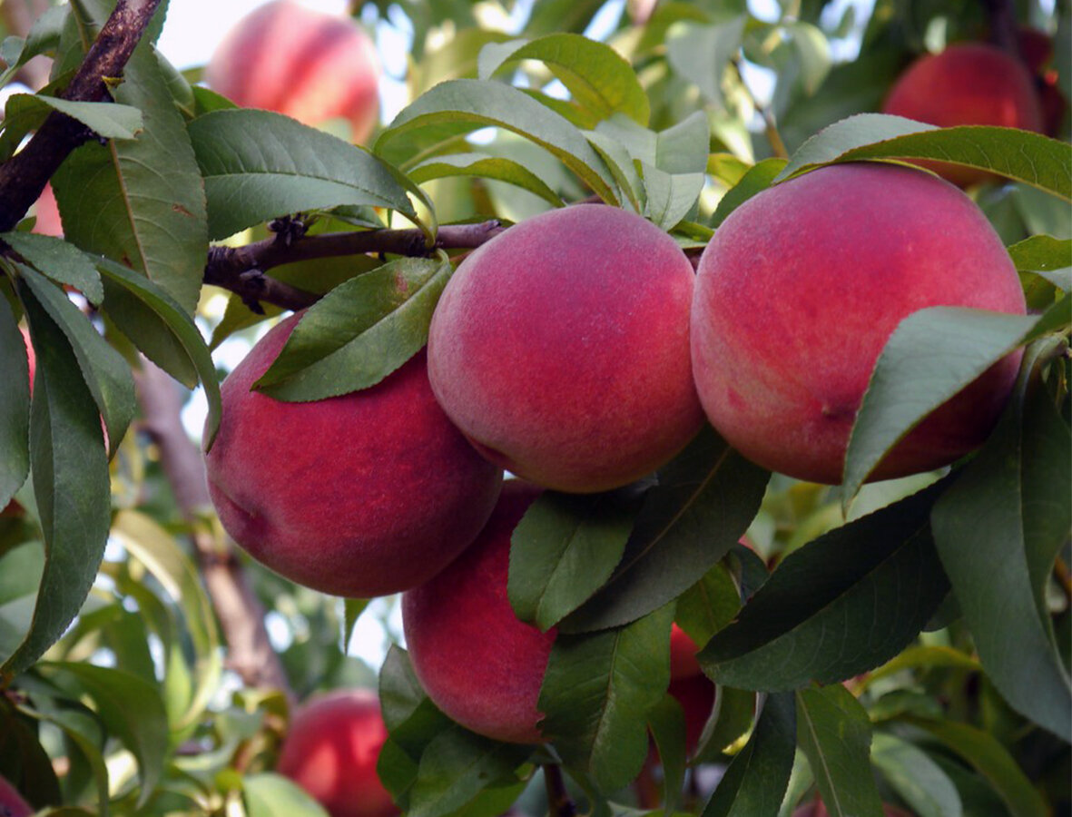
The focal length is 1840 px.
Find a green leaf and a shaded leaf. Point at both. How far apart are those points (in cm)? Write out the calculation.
Green leaf: pixel (141, 191), depth ≈ 43.7 cm
Shaded leaf: pixel (836, 604), depth ≈ 41.4 cm
Gap across the image ≈ 18.7 cm
Depth gap = 43.7 − 41.4 = 2.3 cm
Total distance = √(gap across the image² + depth gap²) = √(18.7² + 2.3²) = 18.8 cm
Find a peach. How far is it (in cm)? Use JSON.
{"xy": [840, 314], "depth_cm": 37.4}
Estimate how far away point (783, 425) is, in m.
0.38
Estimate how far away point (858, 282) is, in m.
0.37
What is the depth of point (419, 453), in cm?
43.8
